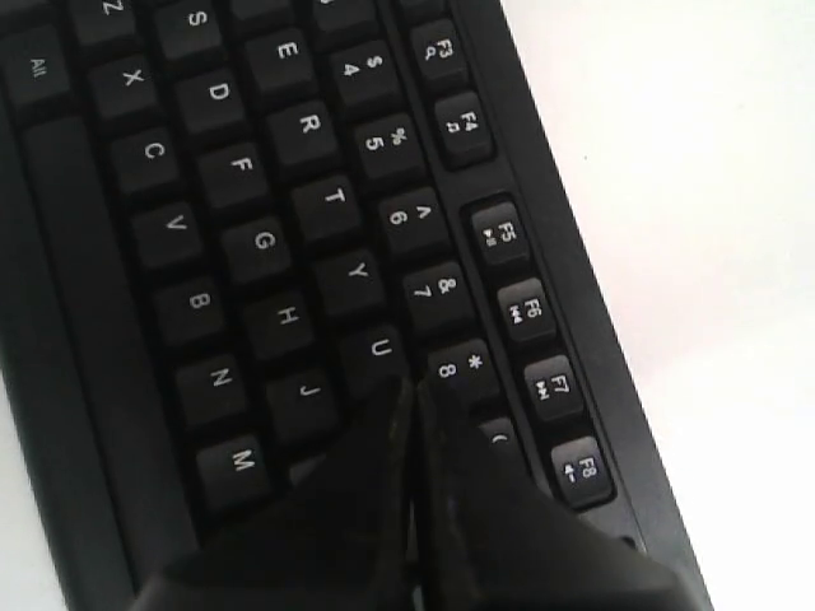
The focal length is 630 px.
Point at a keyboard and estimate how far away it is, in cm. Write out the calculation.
Location: (287, 215)
Opposite edges: (53, 295), (583, 255)
Size in pixels = √((583 − 53)² + (295 − 255)²) = 532 px
Real size ≈ 12.8 cm
Depth = focal length × real size / size in pixels = 630 × 12.8 / 532 = 15.2 cm
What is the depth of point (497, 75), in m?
0.157
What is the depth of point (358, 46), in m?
0.157
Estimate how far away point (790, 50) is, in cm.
18.0
